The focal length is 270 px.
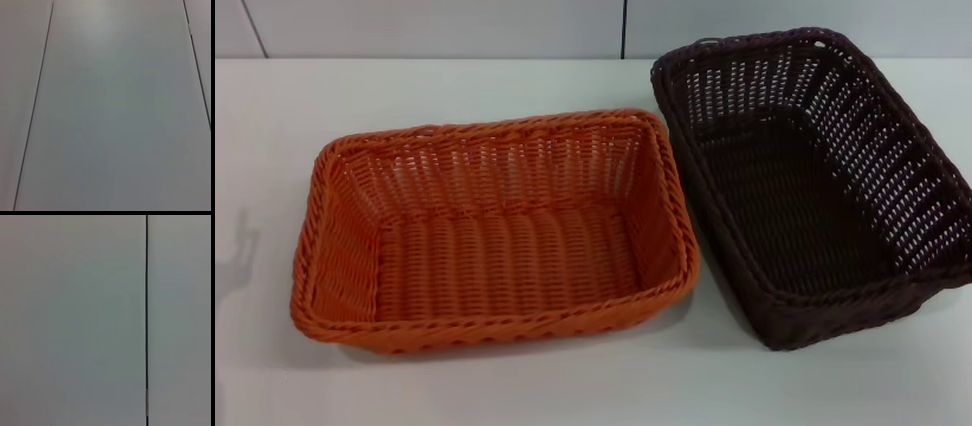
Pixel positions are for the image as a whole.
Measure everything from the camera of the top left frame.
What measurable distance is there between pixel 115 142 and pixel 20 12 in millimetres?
581

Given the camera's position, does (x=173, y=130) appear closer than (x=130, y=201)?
No

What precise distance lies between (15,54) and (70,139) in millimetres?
340

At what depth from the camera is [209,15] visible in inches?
28.89

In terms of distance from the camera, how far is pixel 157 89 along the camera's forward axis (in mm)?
631

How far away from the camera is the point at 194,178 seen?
50.7 centimetres

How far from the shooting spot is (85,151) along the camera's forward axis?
0.576 m

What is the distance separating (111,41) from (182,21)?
20.5 cm

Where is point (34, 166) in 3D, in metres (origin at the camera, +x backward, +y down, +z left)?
(-0.579, 0.130, 0.151)

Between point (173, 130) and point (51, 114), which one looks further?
point (51, 114)

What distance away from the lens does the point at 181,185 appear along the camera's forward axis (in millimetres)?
504

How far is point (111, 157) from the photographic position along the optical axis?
559mm

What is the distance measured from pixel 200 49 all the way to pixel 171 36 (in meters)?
0.088

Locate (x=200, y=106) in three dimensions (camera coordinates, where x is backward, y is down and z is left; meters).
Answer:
(-0.586, 0.001, -0.212)

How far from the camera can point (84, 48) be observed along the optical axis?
746mm

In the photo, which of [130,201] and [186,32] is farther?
[186,32]

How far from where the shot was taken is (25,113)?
660 millimetres
